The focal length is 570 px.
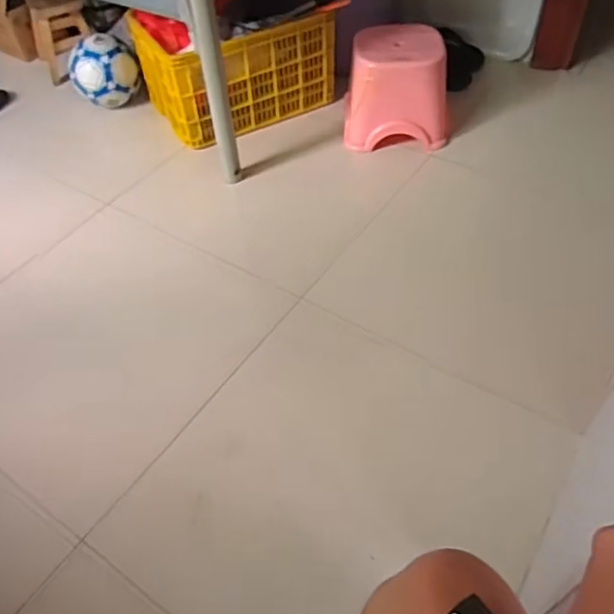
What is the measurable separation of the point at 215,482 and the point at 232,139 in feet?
2.60

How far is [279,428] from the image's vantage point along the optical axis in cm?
98.4

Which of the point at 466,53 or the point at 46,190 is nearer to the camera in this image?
the point at 466,53

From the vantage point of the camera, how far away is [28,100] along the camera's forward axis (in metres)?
1.82

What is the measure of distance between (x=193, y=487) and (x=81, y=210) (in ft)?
4.06

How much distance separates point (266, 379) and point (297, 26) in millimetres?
946

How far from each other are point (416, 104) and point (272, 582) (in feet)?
3.61

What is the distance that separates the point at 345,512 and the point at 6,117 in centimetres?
165.9

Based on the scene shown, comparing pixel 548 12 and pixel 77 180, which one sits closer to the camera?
pixel 548 12

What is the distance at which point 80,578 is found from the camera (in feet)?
2.90

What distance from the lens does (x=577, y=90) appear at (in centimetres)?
164.4

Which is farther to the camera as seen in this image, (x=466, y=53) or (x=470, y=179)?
(x=466, y=53)

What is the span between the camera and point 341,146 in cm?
152.4

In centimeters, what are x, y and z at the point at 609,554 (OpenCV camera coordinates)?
(16.2, 13.2, 30.6)

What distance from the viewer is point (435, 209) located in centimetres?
143.2

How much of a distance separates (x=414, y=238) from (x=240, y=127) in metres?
0.59

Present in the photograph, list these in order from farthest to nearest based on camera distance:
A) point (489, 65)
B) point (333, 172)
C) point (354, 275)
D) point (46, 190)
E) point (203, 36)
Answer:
point (46, 190), point (489, 65), point (333, 172), point (354, 275), point (203, 36)

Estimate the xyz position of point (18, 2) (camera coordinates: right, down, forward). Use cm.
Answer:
(-91.3, -96.5, 181.2)

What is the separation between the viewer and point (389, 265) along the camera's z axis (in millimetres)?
1395

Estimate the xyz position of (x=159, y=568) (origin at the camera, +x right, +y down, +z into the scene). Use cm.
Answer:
(-23.7, 41.9, 91.6)

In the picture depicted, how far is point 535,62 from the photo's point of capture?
167.6 centimetres

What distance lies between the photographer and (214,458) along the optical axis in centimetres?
97.0

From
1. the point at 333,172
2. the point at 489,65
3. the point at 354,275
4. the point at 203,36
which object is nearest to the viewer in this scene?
the point at 203,36
